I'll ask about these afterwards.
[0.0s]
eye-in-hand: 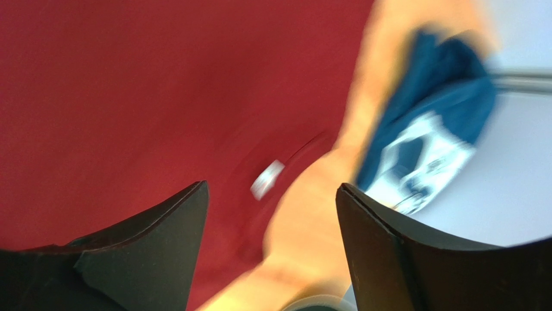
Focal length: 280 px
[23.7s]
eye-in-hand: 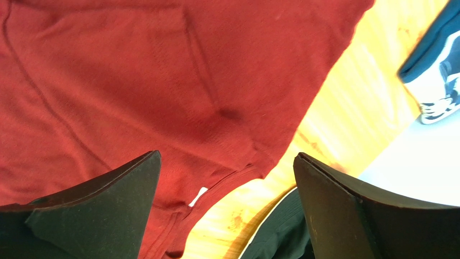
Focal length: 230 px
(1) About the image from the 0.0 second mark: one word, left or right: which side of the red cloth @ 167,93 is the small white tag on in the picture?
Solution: right
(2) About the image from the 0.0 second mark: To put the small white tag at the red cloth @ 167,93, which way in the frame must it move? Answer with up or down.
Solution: up
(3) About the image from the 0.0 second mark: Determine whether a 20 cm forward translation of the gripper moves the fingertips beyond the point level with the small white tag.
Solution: yes
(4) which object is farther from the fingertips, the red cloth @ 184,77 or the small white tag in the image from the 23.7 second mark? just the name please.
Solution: the small white tag
